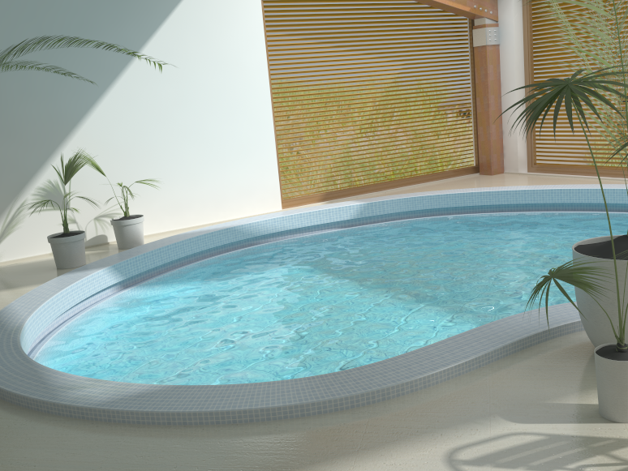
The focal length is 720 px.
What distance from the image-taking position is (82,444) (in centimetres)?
378

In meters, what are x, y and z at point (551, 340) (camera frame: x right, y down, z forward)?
(1.52, 0.68, 4.61)

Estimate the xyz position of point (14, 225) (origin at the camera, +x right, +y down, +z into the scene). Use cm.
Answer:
(-362, -12, 872)

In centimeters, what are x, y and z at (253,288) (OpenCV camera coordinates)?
(-63, 55, 754)

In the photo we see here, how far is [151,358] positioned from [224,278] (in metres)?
2.41

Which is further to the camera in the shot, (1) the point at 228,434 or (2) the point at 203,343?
(2) the point at 203,343

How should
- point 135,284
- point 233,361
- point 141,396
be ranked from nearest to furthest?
point 141,396 → point 233,361 → point 135,284

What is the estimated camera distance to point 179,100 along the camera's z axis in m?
9.63

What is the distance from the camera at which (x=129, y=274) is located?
7.95 metres

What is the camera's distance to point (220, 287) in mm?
7692

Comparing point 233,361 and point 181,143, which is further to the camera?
point 181,143

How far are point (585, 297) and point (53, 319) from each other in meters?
4.63

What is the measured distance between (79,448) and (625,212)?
26.4 ft

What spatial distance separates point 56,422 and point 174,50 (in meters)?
6.47

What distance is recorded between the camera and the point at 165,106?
9.53 meters

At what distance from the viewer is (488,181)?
11.7 m

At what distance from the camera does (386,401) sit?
3.95 metres

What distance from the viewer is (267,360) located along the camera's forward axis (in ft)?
17.9

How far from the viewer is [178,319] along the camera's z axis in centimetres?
668

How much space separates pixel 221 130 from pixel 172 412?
6592 millimetres

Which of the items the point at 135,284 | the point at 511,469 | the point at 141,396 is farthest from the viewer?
the point at 135,284

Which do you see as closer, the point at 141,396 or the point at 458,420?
the point at 458,420

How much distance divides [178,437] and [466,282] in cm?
397
